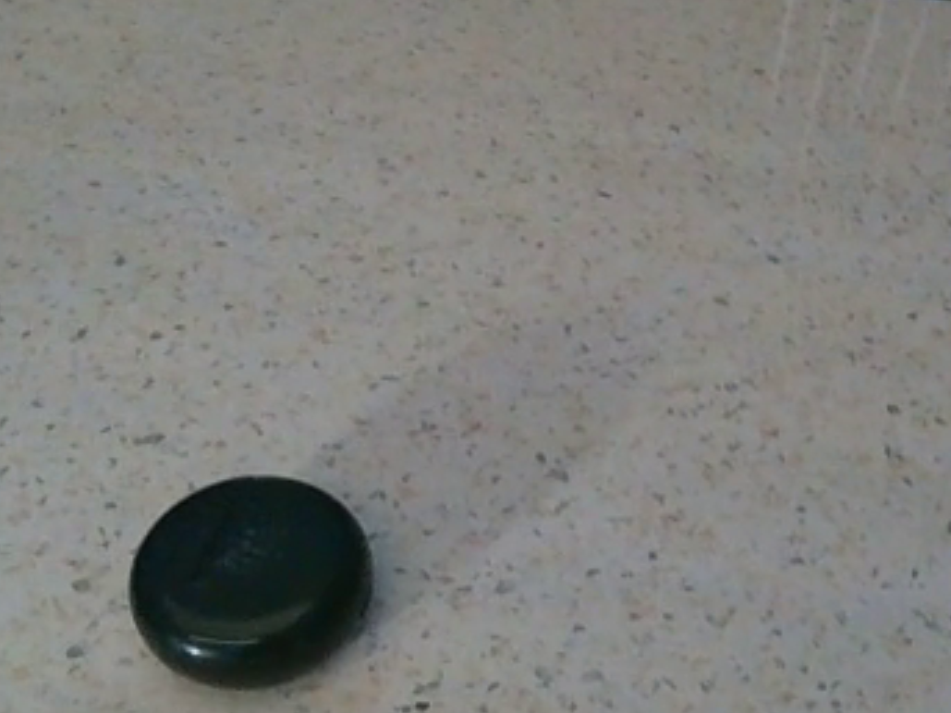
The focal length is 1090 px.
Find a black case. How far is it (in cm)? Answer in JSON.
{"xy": [250, 581], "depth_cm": 21.8}
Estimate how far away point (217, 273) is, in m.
0.309
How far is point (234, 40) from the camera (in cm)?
39.7
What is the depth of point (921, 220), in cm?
33.9
